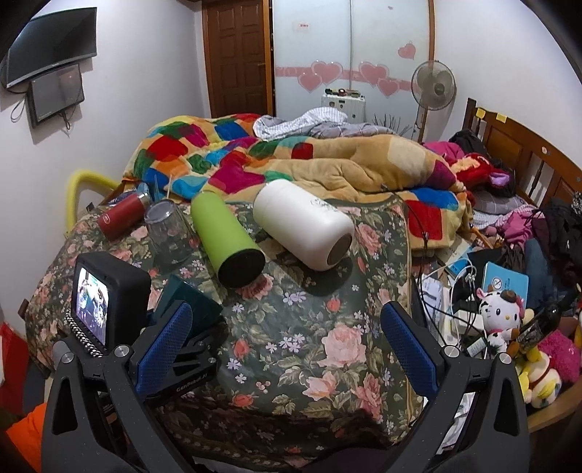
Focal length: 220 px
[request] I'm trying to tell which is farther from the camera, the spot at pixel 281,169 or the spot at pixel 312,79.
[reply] It's the spot at pixel 312,79.
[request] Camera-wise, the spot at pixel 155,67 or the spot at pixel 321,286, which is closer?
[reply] It looks like the spot at pixel 321,286 is nearer.
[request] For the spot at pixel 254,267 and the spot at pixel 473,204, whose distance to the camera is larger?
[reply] The spot at pixel 473,204, by depth.
